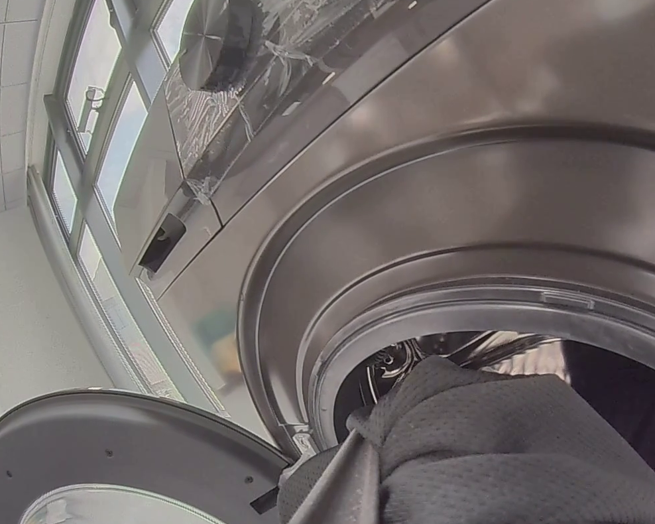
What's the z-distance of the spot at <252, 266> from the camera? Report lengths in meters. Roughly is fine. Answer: 0.23m, roughly.
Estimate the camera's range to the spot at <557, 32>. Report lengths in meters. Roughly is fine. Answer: It's roughly 0.08m from the lens.
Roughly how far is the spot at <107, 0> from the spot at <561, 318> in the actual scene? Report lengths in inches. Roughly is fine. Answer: I get 87in.
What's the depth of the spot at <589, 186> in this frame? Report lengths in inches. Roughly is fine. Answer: Somewhere near 4in.
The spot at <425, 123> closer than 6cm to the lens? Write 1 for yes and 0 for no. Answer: 0
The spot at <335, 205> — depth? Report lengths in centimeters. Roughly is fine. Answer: Close to 17cm.
